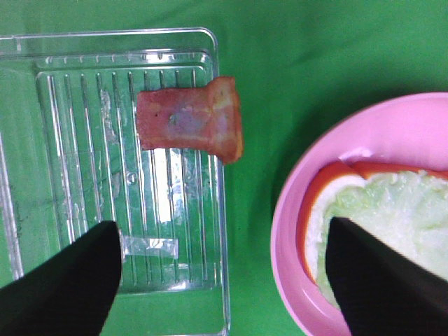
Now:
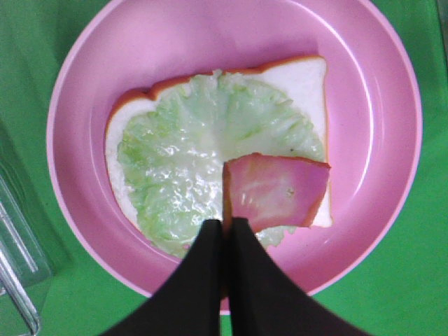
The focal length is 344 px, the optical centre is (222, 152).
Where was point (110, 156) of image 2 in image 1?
[314, 210]
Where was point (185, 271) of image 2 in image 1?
on the gripper
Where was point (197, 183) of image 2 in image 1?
hidden
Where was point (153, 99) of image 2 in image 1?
[365, 178]
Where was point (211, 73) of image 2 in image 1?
[416, 172]
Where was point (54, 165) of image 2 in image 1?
[282, 208]
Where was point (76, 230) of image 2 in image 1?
[274, 261]
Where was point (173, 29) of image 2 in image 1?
[391, 129]
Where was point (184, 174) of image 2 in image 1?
hidden
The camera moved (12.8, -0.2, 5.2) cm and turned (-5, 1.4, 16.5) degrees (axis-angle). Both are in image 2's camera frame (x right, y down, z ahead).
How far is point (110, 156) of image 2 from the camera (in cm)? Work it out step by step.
In image 1: (314, 210)
Lens distortion: small
Corrected for the turn = (314, 210) rotated by (5, -1.4, -16.5) degrees = (313, 153)
Disparity in x = 313 - 110 = 203 px
Pixels from centre = 313 - 222 = 91 px
Depth = (focal length · move right - pixels from centre · move ahead) / disparity = (344 · 12.8 - 91 · 5.2) / 203 = (4403.2 - 473.2) / 203 = 3930 / 203 = 19.4 cm
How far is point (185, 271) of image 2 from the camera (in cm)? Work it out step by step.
In image 1: it moves with the camera, so can't triangulate
Depth ≈ 8.4 cm
